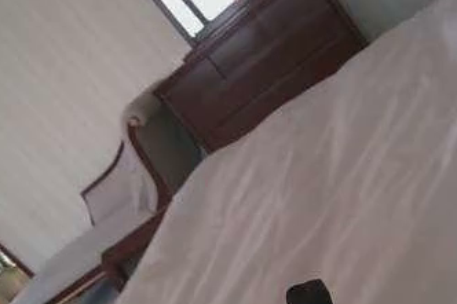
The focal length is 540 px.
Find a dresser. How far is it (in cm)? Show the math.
Pixel: (288, 36)
Opposite edges: (176, 113), (338, 2)
Size in pixels = sqrt((338 - 176)^2 + (113 - 2)^2) = 196 px
Real size: about 112.2 cm
Depth = focal length * real size / size in pixels = 540 * 112.2 / 196 = 309.1 cm
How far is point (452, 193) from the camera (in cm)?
62.9
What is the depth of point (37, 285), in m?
3.72
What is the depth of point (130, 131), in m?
3.00
